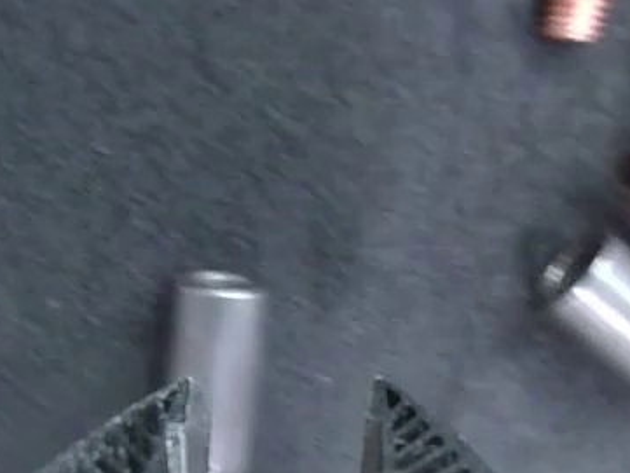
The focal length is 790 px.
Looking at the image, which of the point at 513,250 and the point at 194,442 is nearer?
the point at 194,442

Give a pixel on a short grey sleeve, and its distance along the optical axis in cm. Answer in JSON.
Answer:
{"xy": [215, 374], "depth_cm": 15.4}

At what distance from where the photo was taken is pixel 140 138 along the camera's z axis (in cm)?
14.8

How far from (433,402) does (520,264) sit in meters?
0.03

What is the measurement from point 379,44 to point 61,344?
0.276ft

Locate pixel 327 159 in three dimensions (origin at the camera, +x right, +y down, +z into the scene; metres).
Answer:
(0.002, -0.014, 0.149)

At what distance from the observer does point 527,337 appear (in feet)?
0.51

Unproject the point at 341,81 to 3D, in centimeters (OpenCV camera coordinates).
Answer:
(0.5, -2.8, 14.7)

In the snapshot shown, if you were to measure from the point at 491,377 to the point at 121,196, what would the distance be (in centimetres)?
7.9

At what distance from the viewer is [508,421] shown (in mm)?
157

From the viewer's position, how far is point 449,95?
14.8cm

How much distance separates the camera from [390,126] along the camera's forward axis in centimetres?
14.8

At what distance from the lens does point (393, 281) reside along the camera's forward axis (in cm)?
15.3

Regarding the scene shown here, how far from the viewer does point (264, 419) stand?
15.8 centimetres

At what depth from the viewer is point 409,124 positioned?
148mm

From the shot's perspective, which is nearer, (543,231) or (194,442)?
(194,442)

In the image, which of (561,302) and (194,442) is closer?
(194,442)
